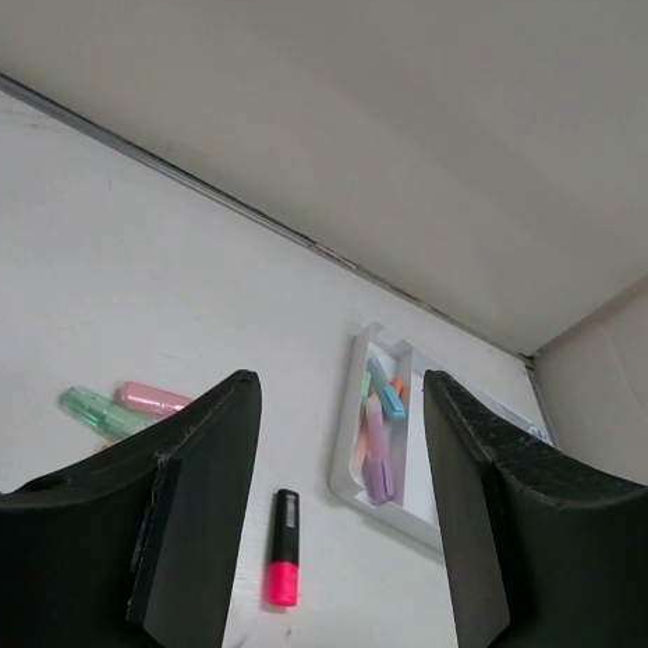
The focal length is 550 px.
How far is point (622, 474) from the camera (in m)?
0.92
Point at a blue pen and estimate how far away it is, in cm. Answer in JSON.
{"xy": [393, 410], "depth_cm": 67.3}
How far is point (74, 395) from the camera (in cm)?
45.8
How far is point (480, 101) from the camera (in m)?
0.71
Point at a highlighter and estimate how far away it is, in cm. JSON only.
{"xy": [284, 530], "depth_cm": 50.6}
